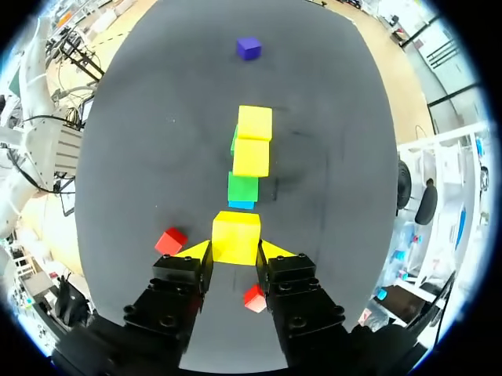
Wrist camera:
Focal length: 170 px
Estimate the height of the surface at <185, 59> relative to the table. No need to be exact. 0.00 m
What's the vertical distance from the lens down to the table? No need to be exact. 0.22 m
